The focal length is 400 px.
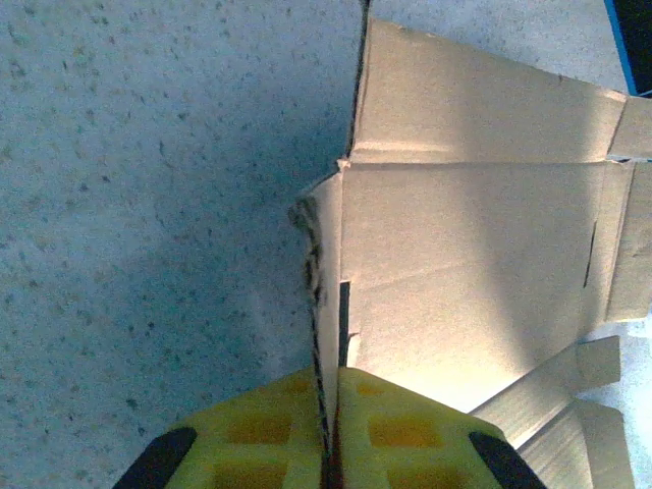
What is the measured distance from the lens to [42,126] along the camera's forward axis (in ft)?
0.472

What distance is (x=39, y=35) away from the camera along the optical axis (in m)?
0.147

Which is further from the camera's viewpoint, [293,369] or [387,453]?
[293,369]

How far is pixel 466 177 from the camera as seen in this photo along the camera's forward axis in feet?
0.615

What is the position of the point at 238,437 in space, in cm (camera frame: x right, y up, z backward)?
(-1.5, -3.3, -6.8)

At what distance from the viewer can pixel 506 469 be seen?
53 millimetres

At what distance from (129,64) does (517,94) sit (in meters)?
0.177

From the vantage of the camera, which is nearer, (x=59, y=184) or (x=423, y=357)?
(x=59, y=184)

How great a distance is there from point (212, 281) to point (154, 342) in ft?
0.111

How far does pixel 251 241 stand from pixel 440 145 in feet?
0.318

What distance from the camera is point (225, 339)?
0.175 metres

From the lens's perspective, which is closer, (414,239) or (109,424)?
(109,424)

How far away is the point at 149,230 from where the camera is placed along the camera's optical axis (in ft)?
0.530

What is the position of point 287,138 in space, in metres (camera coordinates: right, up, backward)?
(-0.020, 0.055, -0.205)

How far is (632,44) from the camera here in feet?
1.829

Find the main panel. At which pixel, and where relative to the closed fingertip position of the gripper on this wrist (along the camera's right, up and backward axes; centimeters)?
(468, 276), offset (7.0, 1.8, -10.4)

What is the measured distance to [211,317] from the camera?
17.2 cm

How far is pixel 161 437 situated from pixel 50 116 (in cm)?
13.8
